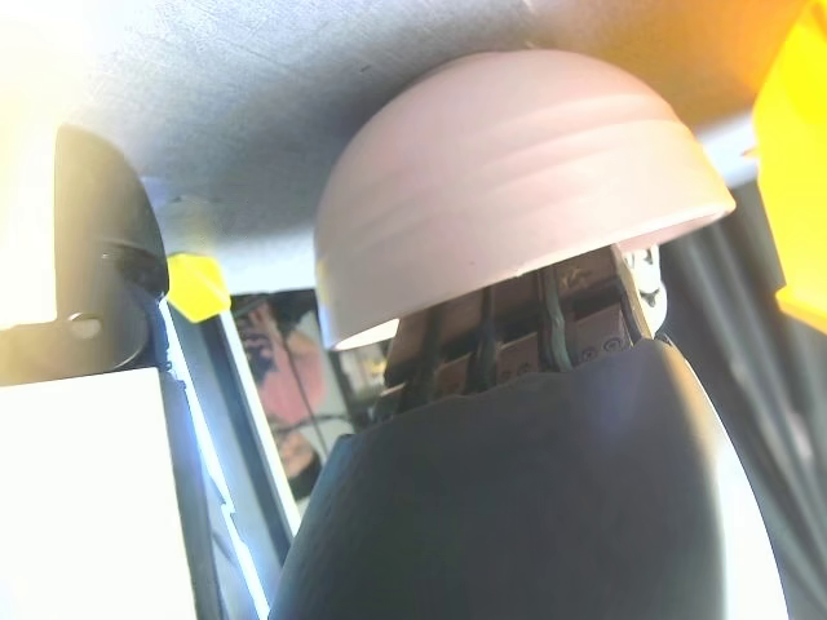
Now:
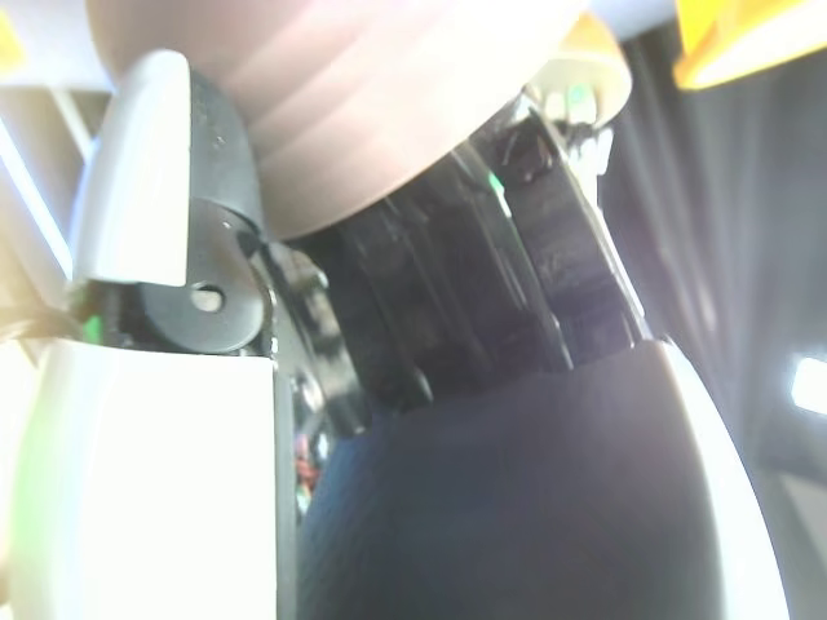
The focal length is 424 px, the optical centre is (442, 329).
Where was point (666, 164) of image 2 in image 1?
[749, 319]
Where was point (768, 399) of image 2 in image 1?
out of view
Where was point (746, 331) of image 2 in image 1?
out of view
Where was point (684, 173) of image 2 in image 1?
[770, 329]
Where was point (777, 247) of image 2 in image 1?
out of view
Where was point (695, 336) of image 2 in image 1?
[800, 500]
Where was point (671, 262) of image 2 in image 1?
[764, 418]
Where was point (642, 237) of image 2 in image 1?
[730, 388]
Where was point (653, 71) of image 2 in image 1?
[728, 234]
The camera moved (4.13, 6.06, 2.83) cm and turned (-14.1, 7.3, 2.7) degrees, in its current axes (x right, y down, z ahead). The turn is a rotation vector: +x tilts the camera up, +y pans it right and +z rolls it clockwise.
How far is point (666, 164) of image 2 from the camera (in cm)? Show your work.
Match in image 1: (749, 319)
Lens distortion: small
Corrected for the turn = (749, 319) rotated by (14.1, -7.3, -2.7) degrees = (680, 204)
Parallax in y = 204 - 164 = 40 px
Pixels from centre = 204 - 329 = -125 px
Depth = (focal length * move down - pixels from centre * move ahead) / parallax = (424 * 6.06 - (-125) * 2.83) / 40 = (2569.44 - (-353.75)) / 40 = 2923.19 / 40 = 73.1 cm
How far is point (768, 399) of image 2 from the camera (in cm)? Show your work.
Match in image 1: out of view, so can't triangulate
Depth ≈ 76.1 cm
